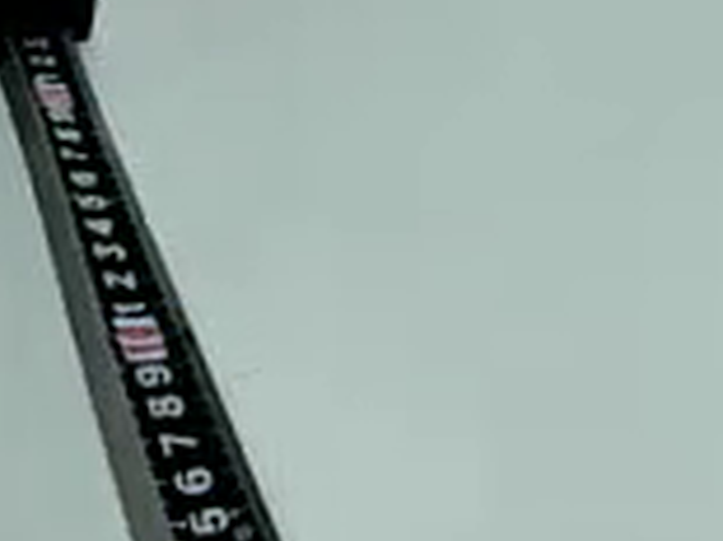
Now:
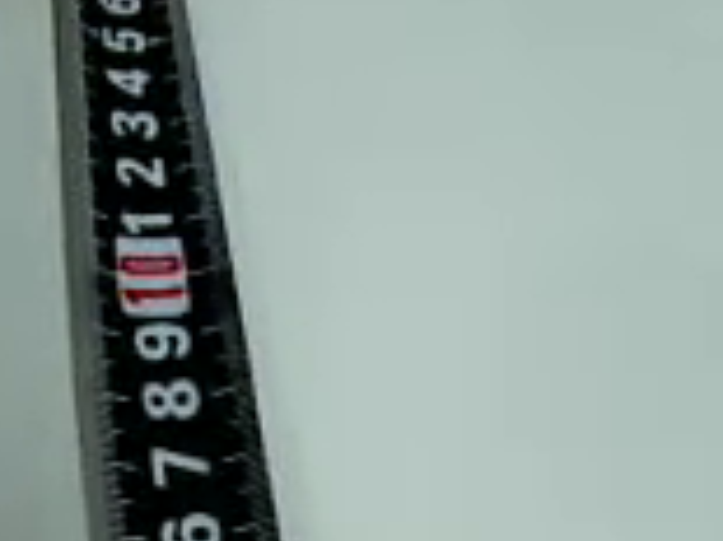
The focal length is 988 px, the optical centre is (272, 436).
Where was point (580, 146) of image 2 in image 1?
[369, 202]
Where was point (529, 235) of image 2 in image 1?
[341, 258]
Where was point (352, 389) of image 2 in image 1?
[240, 358]
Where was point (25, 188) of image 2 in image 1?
[7, 268]
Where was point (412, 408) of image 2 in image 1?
[281, 364]
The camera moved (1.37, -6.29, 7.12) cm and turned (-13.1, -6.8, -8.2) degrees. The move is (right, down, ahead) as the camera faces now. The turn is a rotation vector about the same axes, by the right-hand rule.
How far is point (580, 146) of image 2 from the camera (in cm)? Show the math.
In image 1: (369, 202)
Lens distortion: too large to triangulate
Depth by eye ≈ 16.7 cm
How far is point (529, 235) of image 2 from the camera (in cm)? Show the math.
In image 1: (341, 258)
Lens distortion: too large to triangulate
Depth by eye ≈ 16.1 cm
